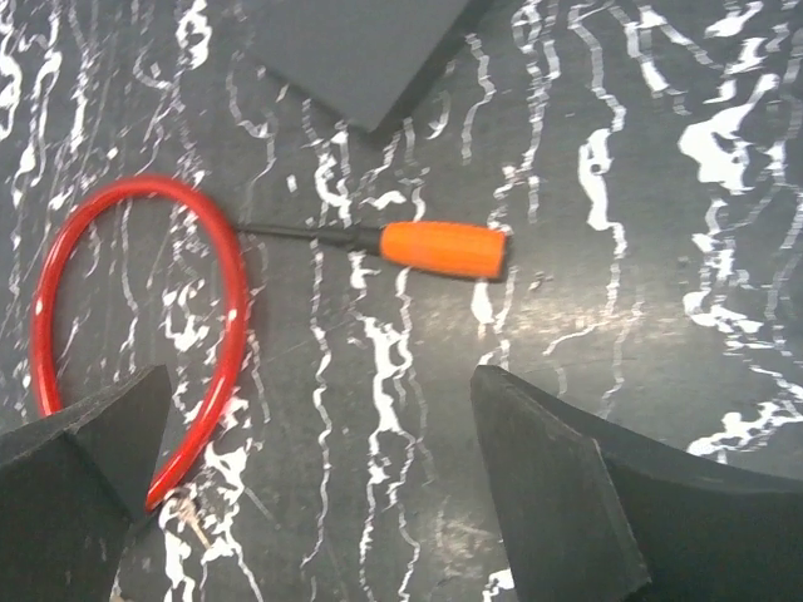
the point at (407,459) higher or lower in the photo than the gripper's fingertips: Lower.
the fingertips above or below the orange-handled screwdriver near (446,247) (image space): Below.
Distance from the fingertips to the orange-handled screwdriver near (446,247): 146 mm.
